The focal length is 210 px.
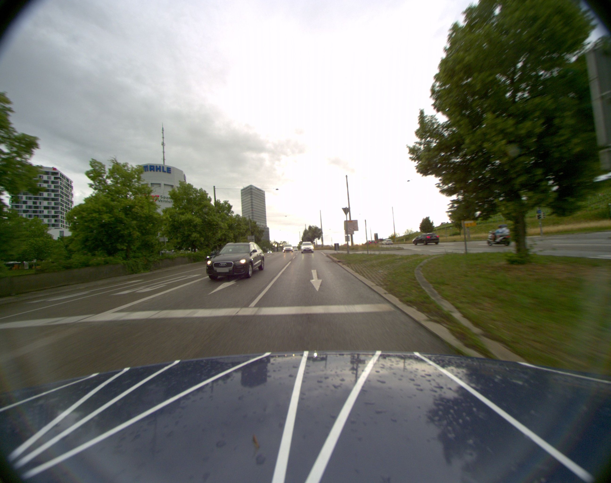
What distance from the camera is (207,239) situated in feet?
83.6

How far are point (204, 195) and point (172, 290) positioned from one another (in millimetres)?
21017

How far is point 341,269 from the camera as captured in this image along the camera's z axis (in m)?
11.3

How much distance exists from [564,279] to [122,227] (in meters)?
20.6

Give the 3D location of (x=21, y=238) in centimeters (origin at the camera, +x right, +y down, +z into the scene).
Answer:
(-1238, -23, 931)

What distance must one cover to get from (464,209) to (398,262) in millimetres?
4131

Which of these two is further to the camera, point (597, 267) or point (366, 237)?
point (366, 237)

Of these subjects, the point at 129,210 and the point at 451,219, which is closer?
the point at 451,219

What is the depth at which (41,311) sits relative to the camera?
6622 mm

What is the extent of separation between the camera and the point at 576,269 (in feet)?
21.4

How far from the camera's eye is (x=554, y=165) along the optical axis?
616cm

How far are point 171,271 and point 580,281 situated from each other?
69.6ft

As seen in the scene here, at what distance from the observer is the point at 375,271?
32.5 ft

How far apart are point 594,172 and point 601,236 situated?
23.0 metres

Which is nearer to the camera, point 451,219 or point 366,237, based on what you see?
point 451,219

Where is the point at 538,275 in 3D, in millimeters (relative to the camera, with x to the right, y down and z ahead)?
(6760, 908, 6266)

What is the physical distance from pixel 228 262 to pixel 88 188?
45.1 ft

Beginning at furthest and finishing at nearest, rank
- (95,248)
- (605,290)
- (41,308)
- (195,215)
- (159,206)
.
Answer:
(195,215), (159,206), (95,248), (41,308), (605,290)

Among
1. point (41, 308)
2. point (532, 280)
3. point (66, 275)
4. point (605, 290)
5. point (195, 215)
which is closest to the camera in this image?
point (605, 290)

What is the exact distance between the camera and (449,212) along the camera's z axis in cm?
912

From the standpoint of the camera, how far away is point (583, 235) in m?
21.6

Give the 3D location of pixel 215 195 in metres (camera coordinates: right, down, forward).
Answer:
(-14.39, -7.62, 33.88)

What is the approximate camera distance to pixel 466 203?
26.3 feet
